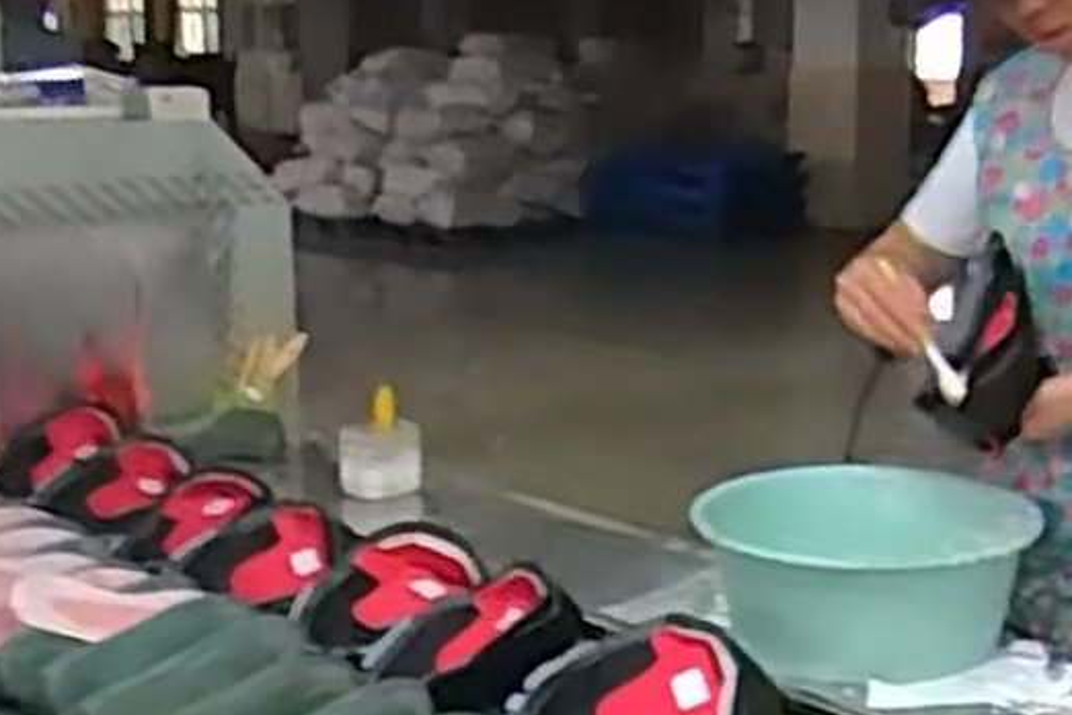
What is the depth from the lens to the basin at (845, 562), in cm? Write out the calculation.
Edge pixels: (689, 522), (1042, 522)
True size across the view ≈ 33.5 cm
Size in pixels = 1042 − 689 = 353 px
Focal length ≈ 1610 px
Depth = focal length × true size ÷ size in pixels = 1610 × 33.5 ÷ 353 = 152.8 cm
